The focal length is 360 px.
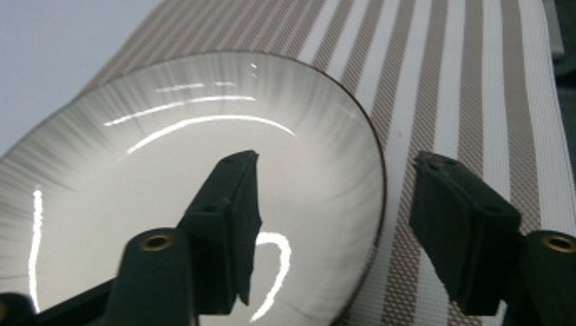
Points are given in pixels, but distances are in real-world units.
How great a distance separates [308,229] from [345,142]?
0.04m

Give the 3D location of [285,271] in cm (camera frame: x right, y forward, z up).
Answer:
(-0.1, 14.6, -4.4)

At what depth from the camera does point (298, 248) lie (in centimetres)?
15.2

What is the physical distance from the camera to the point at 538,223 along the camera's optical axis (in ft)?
0.46

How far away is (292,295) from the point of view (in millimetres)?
139

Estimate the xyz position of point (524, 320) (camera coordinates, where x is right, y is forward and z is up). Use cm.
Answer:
(4.3, 6.3, -2.9)

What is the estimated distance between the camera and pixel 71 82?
0.28 meters

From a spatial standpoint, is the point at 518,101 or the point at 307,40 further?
the point at 307,40

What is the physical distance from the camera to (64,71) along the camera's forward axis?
28.9 cm

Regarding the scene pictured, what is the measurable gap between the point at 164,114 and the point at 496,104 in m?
0.18

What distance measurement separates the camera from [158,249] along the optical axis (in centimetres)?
6.9

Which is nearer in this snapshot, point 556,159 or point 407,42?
point 556,159

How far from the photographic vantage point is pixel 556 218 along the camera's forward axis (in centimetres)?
13.9

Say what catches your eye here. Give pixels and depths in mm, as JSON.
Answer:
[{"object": "mat", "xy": [456, 72], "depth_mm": 202}]

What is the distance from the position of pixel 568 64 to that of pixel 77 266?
4.637 ft

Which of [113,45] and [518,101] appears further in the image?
[113,45]

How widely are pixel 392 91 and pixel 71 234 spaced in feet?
0.60

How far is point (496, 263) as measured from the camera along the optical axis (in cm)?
7.0
